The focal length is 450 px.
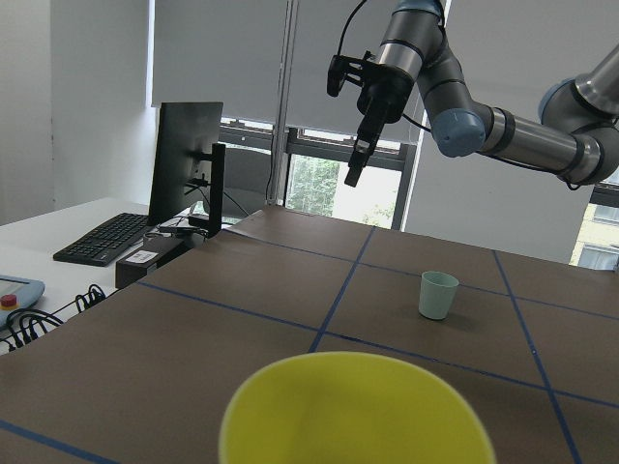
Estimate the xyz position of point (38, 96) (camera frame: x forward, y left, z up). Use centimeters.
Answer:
(217.1, 131.7, 66.9)

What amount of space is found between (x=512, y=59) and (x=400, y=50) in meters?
2.092

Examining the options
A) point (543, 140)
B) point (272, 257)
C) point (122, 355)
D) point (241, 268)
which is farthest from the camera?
point (272, 257)

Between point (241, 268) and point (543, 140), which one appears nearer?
point (543, 140)

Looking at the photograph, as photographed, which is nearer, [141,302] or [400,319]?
[141,302]

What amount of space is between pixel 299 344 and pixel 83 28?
87.64 inches

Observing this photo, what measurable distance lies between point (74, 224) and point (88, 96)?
1233 mm

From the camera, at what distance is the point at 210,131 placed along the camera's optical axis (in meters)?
1.453

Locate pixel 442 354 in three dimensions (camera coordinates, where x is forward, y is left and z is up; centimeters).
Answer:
(81.9, -24.2, -22.0)

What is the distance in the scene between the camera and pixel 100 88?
8.061 ft

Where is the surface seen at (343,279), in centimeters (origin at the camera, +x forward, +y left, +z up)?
(108.1, -8.2, -11.1)

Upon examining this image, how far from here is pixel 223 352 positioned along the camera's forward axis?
726 millimetres

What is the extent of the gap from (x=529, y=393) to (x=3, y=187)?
2592mm

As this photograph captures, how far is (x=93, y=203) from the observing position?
171.3cm

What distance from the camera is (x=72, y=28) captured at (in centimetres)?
218.8

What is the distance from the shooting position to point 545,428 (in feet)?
2.162

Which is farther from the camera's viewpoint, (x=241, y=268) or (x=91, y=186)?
(x=91, y=186)

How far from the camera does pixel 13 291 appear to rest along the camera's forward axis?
0.954 m

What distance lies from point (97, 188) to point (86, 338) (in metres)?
2.134

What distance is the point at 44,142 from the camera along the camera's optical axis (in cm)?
223.3

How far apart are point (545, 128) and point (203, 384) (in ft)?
2.429

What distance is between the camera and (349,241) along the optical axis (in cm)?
137.1

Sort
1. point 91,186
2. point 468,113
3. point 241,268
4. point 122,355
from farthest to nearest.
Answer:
point 91,186
point 241,268
point 468,113
point 122,355
